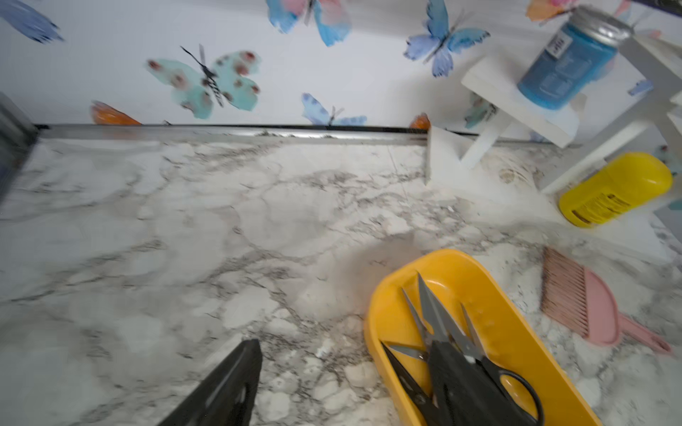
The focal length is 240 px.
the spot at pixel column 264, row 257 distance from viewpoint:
30.3 cm
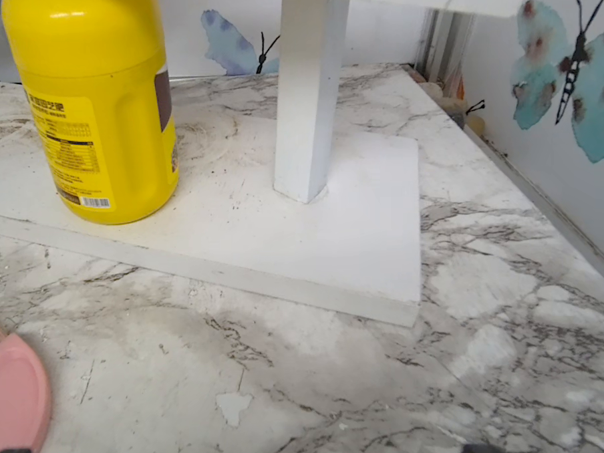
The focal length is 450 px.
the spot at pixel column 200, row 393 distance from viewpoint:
19.4 cm
